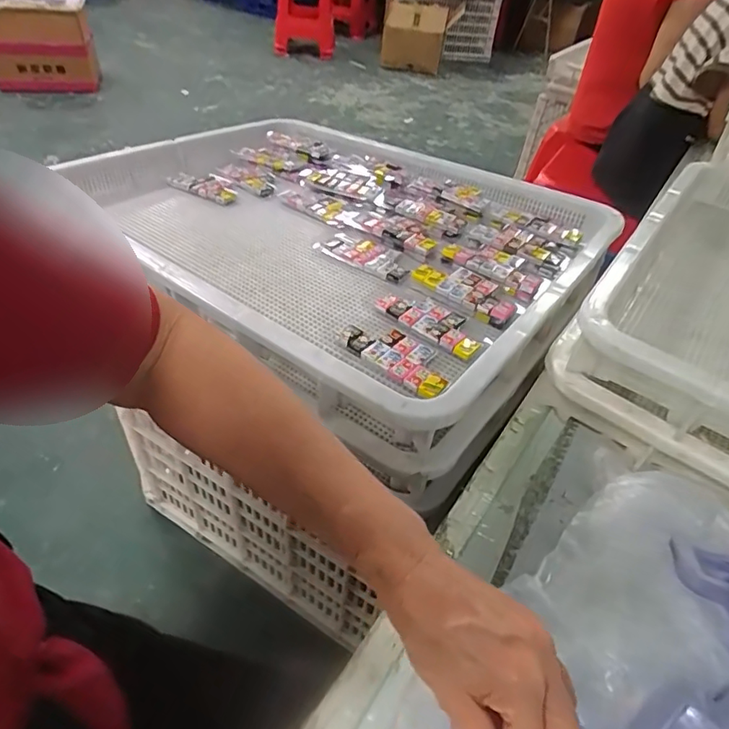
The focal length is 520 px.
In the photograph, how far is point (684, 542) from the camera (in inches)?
15.44

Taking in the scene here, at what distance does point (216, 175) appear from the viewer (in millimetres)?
793

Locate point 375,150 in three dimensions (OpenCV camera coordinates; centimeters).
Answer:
(1.8, -35.0, 85.6)

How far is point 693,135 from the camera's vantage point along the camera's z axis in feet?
3.65

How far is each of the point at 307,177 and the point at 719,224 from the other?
1.899 feet

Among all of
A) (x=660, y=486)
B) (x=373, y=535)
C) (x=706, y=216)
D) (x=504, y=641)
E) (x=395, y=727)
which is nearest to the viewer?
(x=504, y=641)

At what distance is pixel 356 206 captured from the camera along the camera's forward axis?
28.76 inches

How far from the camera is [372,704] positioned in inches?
12.96

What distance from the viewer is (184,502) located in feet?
3.48

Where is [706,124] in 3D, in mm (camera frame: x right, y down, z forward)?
(705, -495, 1079)

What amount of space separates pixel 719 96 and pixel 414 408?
3.567ft

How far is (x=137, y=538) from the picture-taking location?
3.621ft

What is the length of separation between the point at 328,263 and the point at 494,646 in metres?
0.48

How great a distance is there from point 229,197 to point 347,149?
0.24 metres

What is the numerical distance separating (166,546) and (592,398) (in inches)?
38.24

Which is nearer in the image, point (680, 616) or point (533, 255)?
point (680, 616)

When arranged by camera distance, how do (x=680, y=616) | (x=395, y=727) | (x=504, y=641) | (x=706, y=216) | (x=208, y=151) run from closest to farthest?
(x=504, y=641) → (x=395, y=727) → (x=680, y=616) → (x=706, y=216) → (x=208, y=151)

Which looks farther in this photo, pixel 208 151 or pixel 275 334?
pixel 208 151

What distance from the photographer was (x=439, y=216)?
0.70 m

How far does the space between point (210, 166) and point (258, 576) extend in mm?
782

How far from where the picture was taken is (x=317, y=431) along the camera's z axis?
313mm

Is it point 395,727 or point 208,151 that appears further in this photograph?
point 208,151

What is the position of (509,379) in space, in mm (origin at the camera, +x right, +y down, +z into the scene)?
(141, 14, 510)
